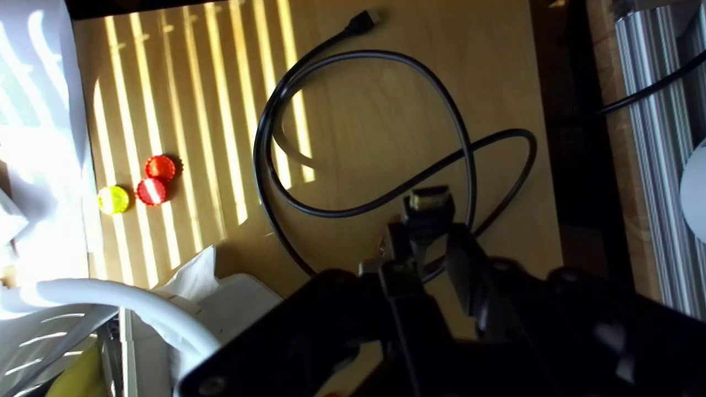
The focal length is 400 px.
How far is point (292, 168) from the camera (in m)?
0.46
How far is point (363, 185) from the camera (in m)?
0.47
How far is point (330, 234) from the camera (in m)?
0.47
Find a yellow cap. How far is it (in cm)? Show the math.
Location: (113, 200)
Endpoints: (97, 200), (129, 200)
Size in the image = 129 − 97 = 32 px
Physical size ≈ 3.4 cm
Distance from the camera = focal length × physical size / size in the image = 400 × 3.4 / 32 = 42.5 cm
